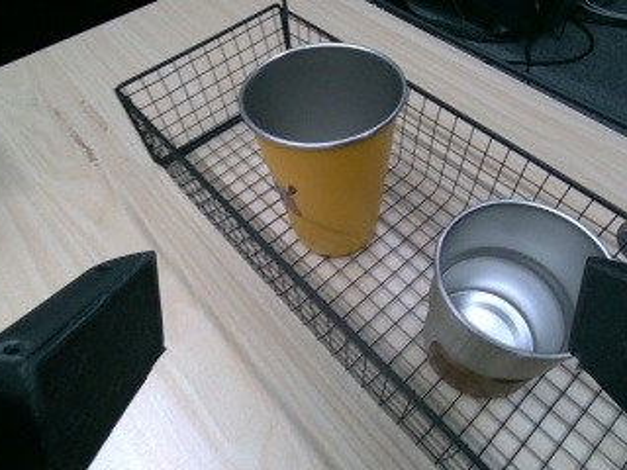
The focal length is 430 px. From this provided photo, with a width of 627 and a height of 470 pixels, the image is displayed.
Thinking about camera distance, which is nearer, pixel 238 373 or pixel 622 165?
pixel 238 373

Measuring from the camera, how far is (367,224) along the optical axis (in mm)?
268

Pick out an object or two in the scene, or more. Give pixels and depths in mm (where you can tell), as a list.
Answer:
- wire basket [202, 185]
- silver cup [506, 290]: 250 mm
- yellow cup [330, 147]: 191 mm

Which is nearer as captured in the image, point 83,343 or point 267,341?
point 83,343

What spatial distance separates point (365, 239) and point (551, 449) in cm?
15.7

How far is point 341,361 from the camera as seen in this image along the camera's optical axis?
25.3 cm

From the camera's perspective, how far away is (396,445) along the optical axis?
0.23 meters

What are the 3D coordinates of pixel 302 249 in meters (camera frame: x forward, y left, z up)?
(0.300, 0.007, -0.010)

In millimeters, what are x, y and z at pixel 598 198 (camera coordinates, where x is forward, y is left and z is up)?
(216, -148, 19)

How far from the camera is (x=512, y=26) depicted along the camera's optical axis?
146.9 centimetres

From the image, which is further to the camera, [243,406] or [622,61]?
[622,61]

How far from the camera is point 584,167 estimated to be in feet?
1.06

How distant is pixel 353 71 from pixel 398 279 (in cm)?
13.3

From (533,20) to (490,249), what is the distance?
1.59 m

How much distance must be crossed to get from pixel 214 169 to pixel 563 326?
0.27 meters

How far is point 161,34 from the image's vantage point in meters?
0.47

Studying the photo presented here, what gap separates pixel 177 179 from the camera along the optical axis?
34.6 centimetres

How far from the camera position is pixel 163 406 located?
0.25 m
